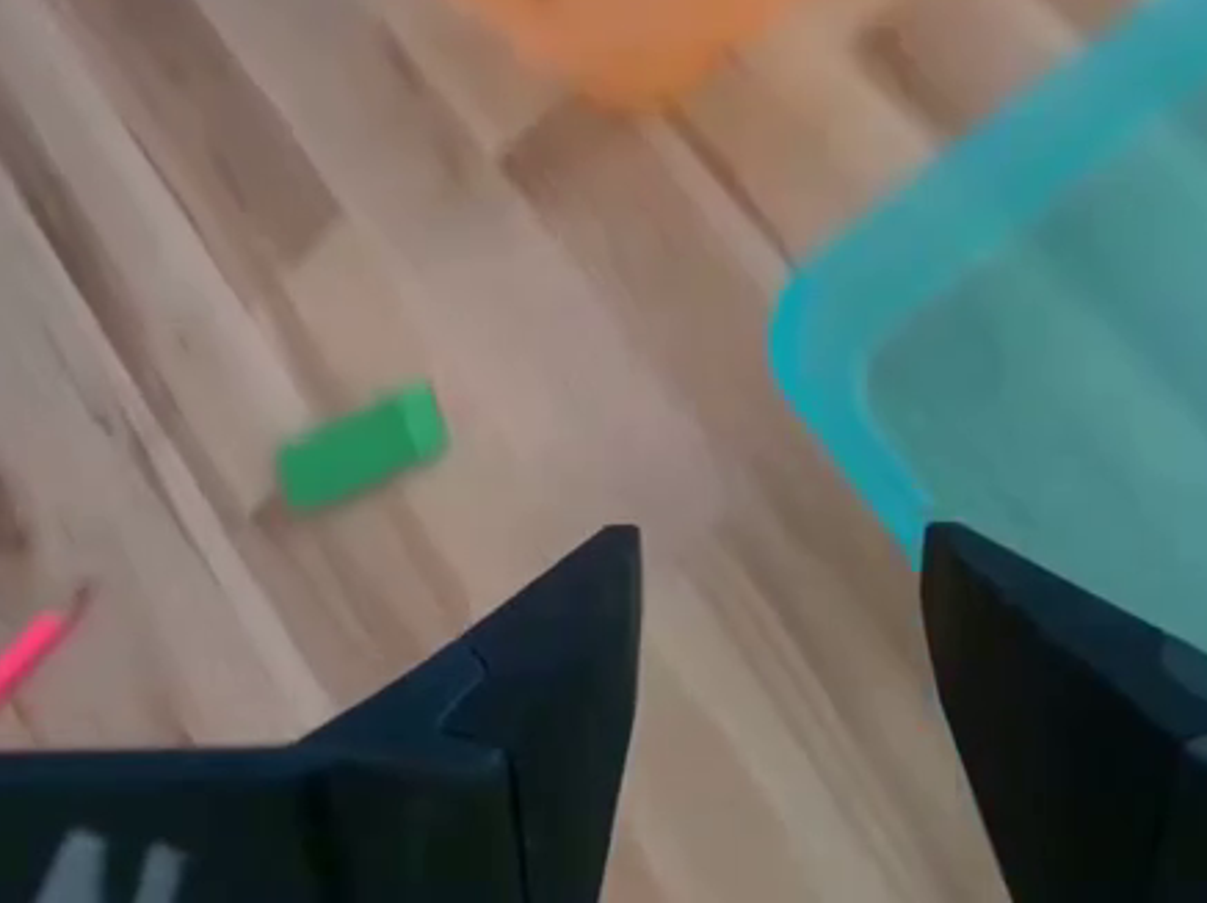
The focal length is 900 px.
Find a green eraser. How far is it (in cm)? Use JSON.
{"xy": [379, 443], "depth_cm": 24.8}
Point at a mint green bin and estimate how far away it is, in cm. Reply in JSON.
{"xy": [1177, 349], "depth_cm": 20.9}
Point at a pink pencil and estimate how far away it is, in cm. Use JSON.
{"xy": [42, 636], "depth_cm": 27.2}
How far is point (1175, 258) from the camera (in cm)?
21.1
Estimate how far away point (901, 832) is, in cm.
21.4
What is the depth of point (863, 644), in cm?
22.0
